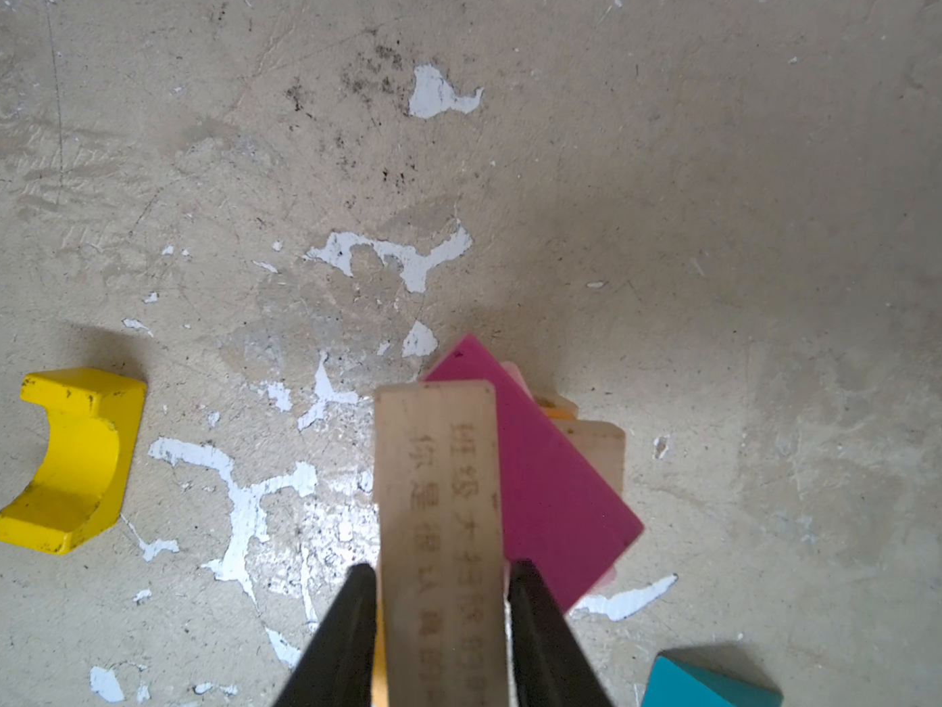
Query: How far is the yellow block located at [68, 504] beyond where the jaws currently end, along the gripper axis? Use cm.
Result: 6.8
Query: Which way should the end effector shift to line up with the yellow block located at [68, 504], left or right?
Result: left
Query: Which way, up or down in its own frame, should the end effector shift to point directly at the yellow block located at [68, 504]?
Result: down
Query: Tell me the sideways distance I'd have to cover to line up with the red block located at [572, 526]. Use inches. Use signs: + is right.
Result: +1.3
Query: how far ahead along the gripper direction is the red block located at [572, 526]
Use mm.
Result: 14
